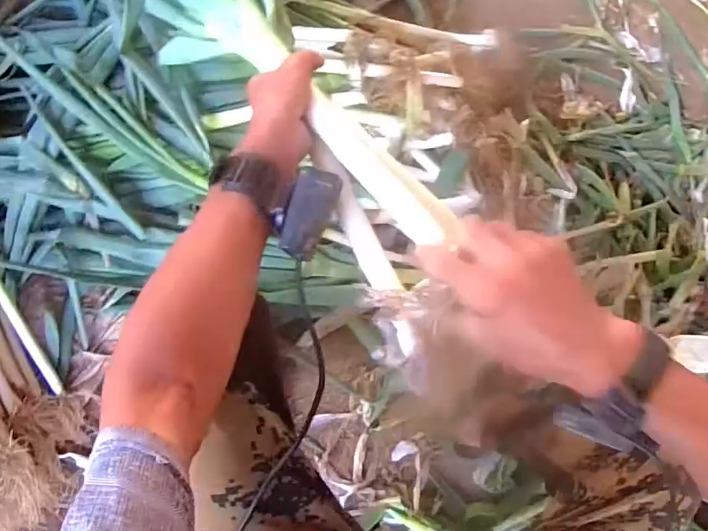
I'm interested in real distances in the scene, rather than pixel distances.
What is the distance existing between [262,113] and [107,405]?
0.852ft

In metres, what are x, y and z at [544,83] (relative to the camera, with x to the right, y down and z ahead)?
(0.464, -0.450, 1.193)

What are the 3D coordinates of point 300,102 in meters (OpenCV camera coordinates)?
(-0.050, -0.139, 0.444)

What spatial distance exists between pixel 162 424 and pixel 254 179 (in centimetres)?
19.4

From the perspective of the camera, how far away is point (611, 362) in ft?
1.030

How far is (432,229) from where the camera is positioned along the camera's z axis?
0.387 metres

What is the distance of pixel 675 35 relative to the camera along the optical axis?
1.373 metres

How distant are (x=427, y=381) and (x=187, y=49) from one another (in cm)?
66.0

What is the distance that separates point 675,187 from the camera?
3.878 ft

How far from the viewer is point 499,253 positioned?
0.351 meters

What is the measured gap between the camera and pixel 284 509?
1.475ft

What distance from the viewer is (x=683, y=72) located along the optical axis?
4.509 feet

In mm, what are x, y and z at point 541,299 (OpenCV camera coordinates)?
(122, 24, 332)

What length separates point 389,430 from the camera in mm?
902

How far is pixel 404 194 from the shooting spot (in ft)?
1.314

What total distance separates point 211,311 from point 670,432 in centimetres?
32.3

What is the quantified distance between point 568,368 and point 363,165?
0.745ft

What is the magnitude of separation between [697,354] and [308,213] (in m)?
0.688
